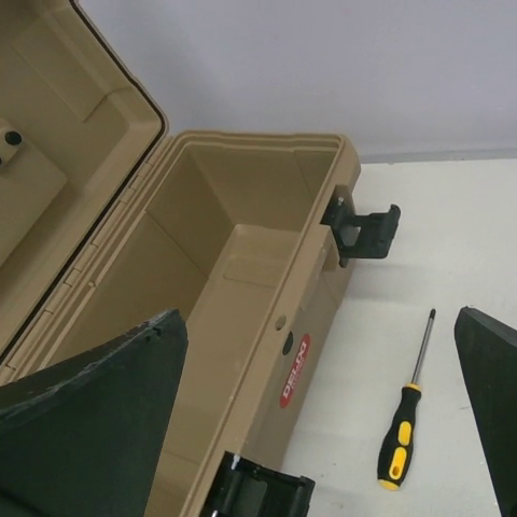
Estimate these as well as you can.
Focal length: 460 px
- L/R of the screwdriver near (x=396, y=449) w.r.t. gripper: right
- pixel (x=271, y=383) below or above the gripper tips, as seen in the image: below
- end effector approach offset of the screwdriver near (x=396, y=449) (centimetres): 6
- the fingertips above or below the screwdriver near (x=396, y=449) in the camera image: above
